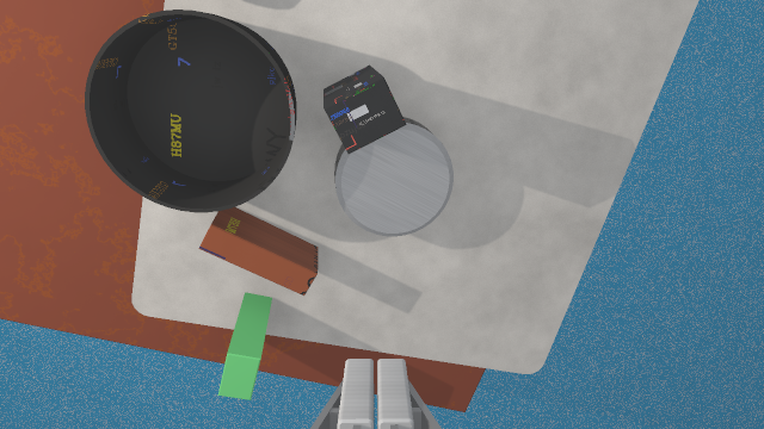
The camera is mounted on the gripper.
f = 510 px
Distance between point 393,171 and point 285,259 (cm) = 9.7
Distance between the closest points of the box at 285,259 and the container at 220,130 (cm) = 1.4
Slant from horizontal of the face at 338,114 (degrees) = 0
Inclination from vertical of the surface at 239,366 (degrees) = 90
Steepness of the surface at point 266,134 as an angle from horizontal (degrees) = 0
